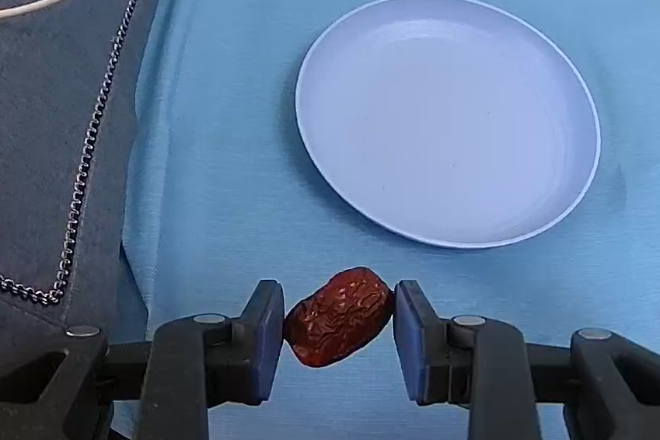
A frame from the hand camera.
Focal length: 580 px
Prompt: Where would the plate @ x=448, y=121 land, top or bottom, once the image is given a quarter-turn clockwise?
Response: bottom

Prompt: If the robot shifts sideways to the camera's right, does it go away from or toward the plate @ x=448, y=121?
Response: toward

